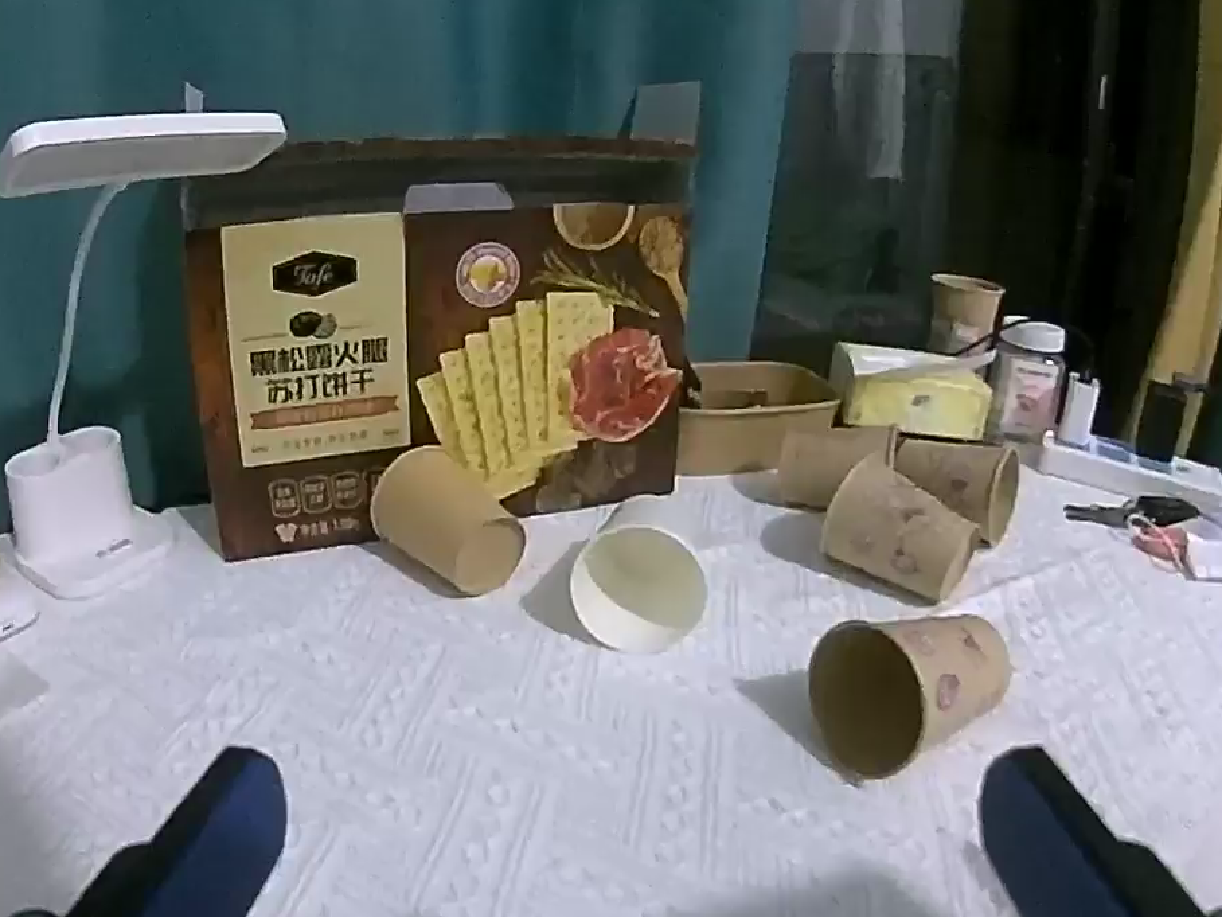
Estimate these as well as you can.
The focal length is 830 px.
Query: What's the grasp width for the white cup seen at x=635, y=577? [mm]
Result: Best guess: 70 mm.
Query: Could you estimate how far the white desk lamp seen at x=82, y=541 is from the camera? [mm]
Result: The white desk lamp seen at x=82, y=541 sits about 453 mm away.
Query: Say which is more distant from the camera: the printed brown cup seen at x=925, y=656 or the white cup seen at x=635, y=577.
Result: That would be the white cup.
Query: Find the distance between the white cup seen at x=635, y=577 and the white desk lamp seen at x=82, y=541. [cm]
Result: Roughly 35.8 cm.
